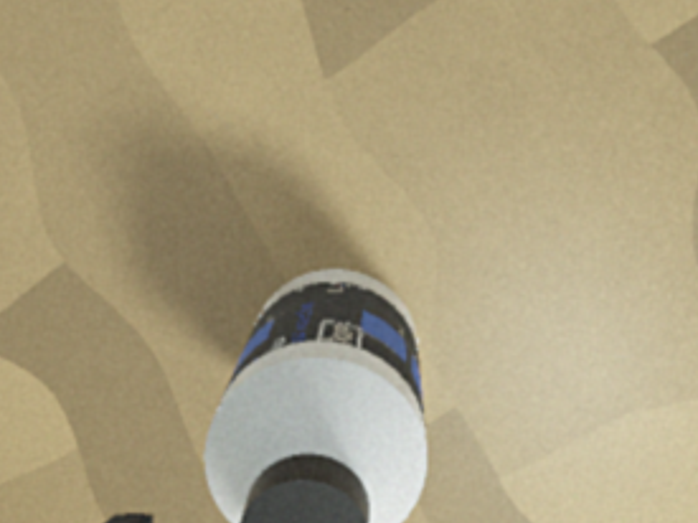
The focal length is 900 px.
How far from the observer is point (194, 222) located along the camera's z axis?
0.319 meters

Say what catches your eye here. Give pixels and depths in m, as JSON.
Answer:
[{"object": "bottle", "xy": [321, 432], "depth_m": 0.224}]

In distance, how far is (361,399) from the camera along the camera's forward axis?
0.763 ft

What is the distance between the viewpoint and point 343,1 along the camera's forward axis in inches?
11.72

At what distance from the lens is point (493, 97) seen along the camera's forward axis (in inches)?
11.94

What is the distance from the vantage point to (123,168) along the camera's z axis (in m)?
0.316

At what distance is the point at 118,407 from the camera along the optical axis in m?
0.339

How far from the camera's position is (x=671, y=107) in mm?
301
